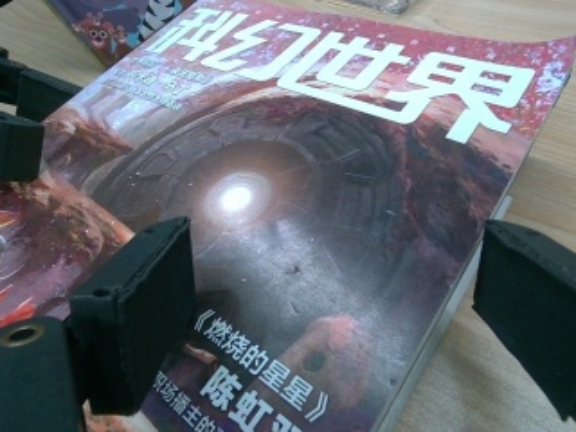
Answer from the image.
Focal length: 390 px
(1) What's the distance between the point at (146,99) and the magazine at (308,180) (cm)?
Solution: around 8.9 cm
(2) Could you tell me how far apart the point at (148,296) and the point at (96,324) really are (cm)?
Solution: around 1.0 cm
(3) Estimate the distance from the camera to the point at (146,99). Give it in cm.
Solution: around 16.5 cm
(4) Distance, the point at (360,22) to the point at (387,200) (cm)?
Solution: around 9.7 cm
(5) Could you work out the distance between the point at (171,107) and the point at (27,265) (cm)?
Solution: around 7.6 cm
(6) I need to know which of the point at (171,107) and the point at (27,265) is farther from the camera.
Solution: the point at (171,107)
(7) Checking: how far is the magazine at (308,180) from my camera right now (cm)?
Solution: around 11.7 cm
